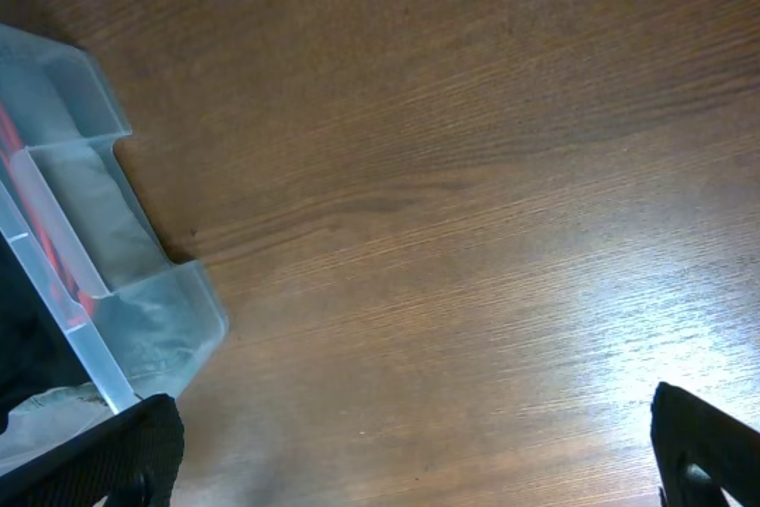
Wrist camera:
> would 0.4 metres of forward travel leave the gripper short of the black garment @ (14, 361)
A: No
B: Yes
A
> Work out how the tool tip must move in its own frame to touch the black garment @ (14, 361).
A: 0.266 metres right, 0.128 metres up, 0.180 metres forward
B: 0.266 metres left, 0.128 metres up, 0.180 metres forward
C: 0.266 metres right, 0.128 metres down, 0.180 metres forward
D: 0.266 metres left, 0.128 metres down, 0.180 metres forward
D
